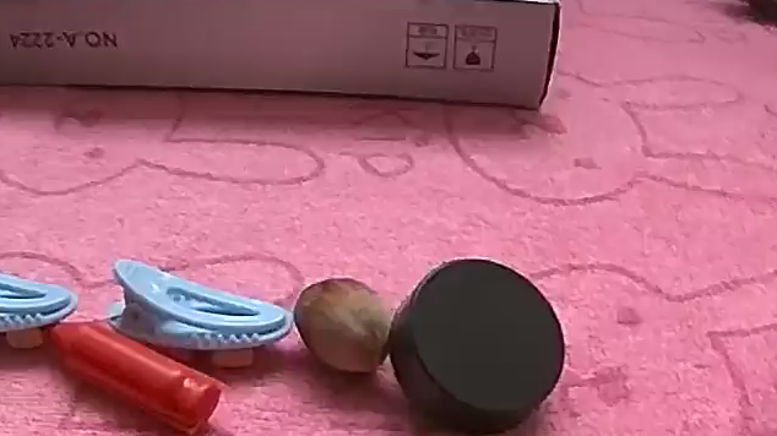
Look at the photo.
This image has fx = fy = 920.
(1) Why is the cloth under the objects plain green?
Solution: The cloth is actually pink with darker outlined patterns on it.
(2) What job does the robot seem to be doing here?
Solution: It may be picking up or arranging small objects set in a row, though no gripper action is visible.
(3) Is the breadth of the nut @ [343, 325] smaller than 0.009m?
Solution: No
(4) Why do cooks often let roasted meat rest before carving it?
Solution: Resting helps the meat hold on to more of its juices when it is cut.
(5) Which sits in front relative to the camera, the white shallow box @ [137, 52] or the nut @ [343, 325]?
Solution: The nut
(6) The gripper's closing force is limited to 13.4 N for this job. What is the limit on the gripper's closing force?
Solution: 13.4 N
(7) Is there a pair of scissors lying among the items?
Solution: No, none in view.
